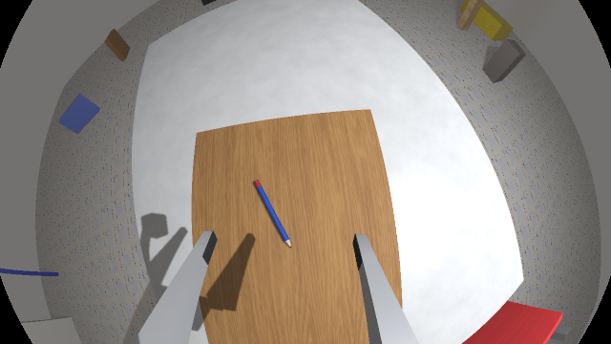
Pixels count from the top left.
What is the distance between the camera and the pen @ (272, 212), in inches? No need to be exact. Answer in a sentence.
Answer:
The camera is separated from the pen @ (272, 212) by 12 inches.
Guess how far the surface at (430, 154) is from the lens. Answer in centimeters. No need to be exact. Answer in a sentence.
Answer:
From the lens, the surface at (430, 154) is about 32 centimeters away.
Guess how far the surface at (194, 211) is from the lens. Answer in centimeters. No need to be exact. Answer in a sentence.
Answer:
Relative to the camera, the surface at (194, 211) sits at a depth of 31 centimeters.
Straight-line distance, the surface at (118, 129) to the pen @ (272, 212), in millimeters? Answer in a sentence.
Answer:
Taking depth into account, the surface at (118, 129) and the pen @ (272, 212) are 1816 millimeters apart.
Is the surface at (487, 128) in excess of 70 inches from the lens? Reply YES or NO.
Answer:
NO
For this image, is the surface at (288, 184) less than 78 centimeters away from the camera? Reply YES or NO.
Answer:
YES
